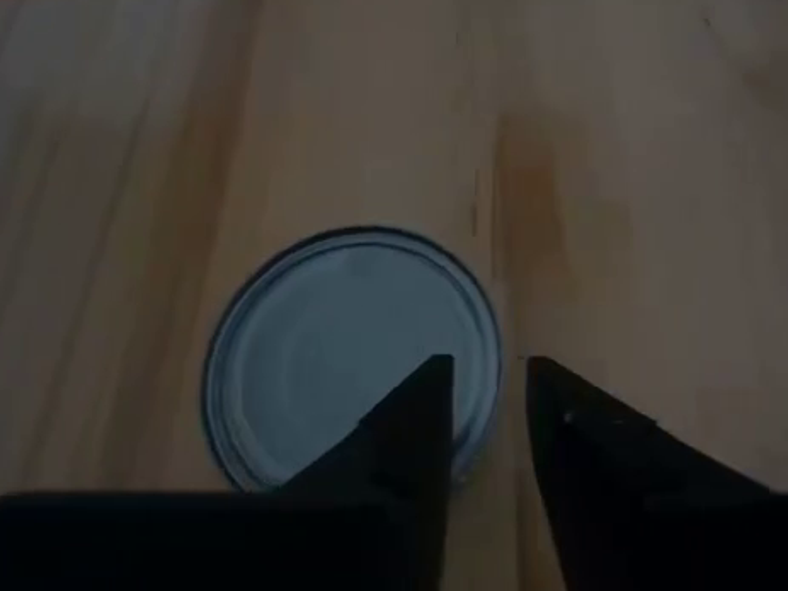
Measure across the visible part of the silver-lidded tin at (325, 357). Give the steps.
Real size ≈ 8.0 cm
Opposite edges: (206, 363), (500, 350)
Size in the image = √((500 − 206)² + (363 − 350)²) = 294 px
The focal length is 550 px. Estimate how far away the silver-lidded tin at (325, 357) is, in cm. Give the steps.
Depth = focal length × real size ÷ size in the image = 550 × 8.0 ÷ 294 = 15.0 cm
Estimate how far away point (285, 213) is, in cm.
21.3
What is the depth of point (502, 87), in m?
0.223
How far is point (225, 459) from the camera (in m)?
0.140
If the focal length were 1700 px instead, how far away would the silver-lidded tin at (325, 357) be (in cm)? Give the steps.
Depth = focal length × real size ÷ size in the image = 1700 × 8.0 ÷ 294 = 46.3 cm
